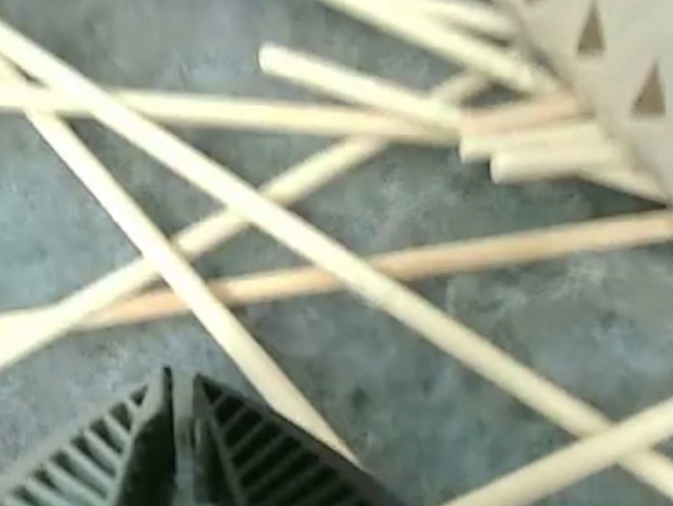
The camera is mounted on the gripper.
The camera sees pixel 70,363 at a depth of 16.5 centimeters.
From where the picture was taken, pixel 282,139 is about 17.8 centimeters away.
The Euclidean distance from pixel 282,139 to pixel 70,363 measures 6.6 centimeters.
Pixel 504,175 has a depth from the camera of 16.3 centimeters.
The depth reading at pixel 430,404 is 16.0 centimeters.
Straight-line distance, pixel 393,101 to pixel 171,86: 5.1 centimeters.
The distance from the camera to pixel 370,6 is 18.0 centimeters.
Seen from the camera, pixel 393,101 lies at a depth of 16.9 centimeters.
